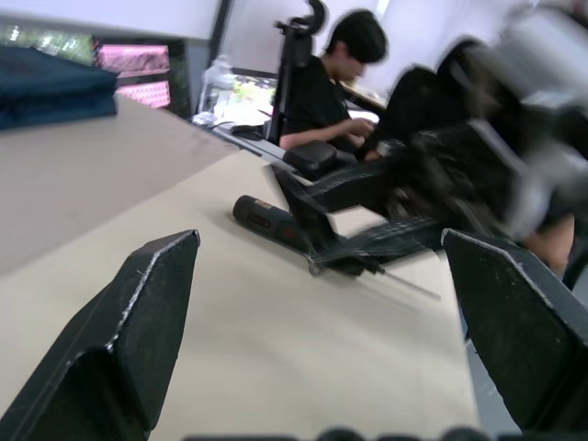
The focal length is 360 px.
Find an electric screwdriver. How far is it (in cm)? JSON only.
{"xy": [271, 221], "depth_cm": 41.4}
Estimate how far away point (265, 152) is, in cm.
103.8
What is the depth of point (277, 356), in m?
0.288
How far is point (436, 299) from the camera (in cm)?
45.1
